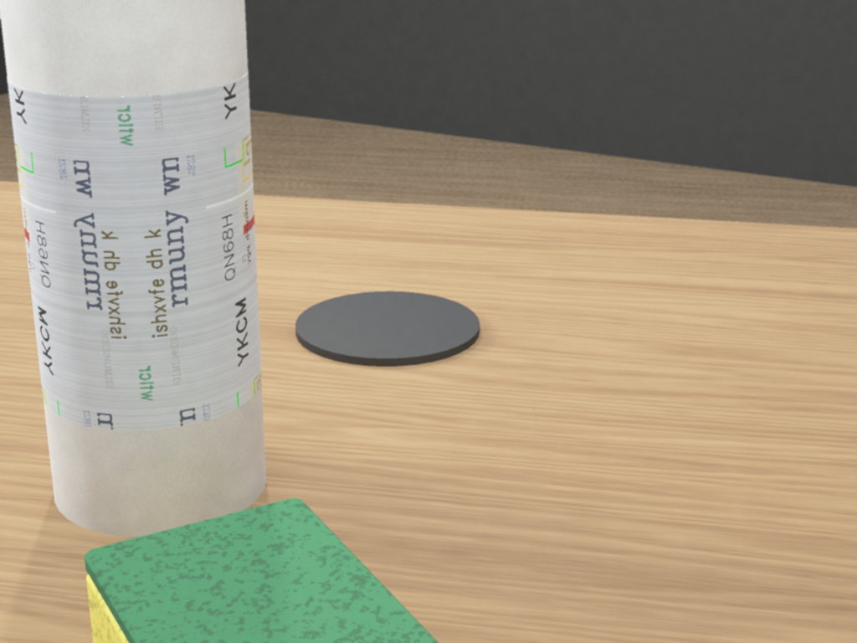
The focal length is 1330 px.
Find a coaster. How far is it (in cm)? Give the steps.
Position in the image: (387, 328)
Edges: (295, 329), (479, 329)
Apparent size = 479 − 295 = 184 px
True size ≈ 8.5 cm
Distance from the camera = focal length × true size / apparent size = 1330 × 8.5 / 184 = 61.4 cm
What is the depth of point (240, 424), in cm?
45.6
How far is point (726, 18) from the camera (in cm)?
348.2
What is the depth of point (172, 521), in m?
0.450
